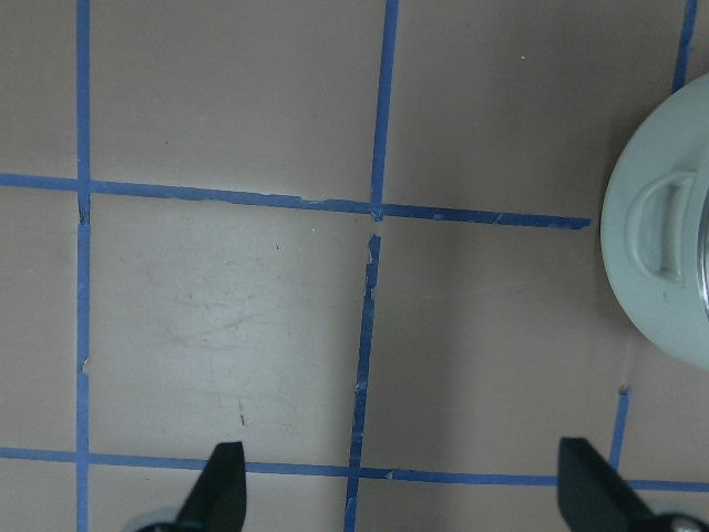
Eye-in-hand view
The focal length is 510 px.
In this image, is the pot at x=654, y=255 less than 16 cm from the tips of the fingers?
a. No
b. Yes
a. No
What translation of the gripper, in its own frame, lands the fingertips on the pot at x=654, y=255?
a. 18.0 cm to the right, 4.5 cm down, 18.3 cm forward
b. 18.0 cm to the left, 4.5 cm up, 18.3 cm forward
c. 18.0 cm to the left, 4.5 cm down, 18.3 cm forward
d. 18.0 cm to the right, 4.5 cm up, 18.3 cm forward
d. 18.0 cm to the right, 4.5 cm up, 18.3 cm forward
